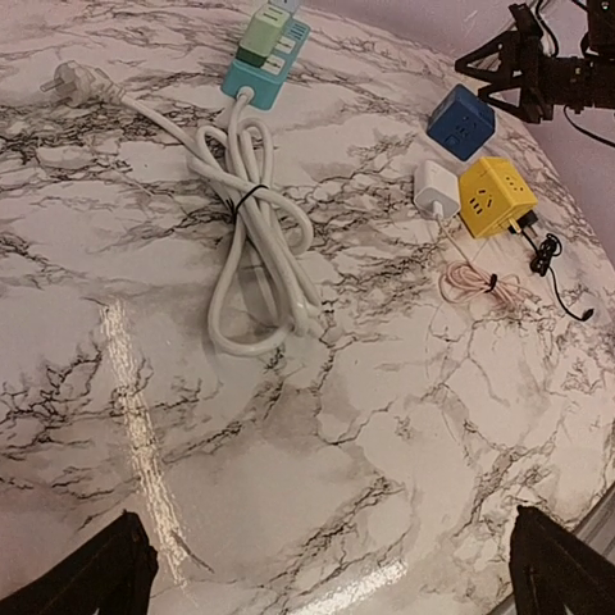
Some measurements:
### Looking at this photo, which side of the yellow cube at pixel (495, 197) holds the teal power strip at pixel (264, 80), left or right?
left

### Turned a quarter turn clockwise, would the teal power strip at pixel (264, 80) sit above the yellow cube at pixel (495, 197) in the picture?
yes

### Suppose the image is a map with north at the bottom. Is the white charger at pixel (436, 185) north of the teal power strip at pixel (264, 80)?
yes

